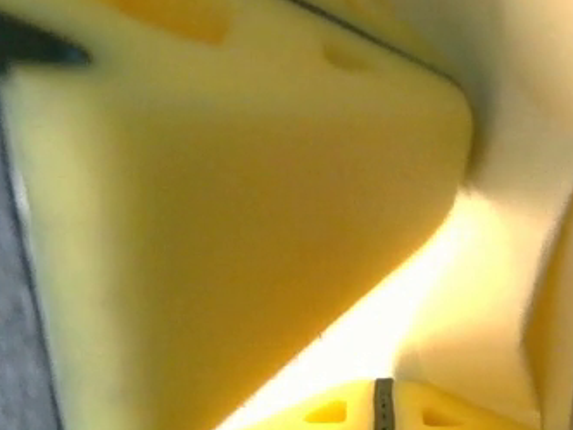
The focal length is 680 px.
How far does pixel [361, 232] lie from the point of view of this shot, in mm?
54 millimeters
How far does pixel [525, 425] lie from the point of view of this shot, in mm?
74 millimeters
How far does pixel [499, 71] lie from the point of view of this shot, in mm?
58 millimeters
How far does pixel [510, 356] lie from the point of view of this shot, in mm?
71 millimeters
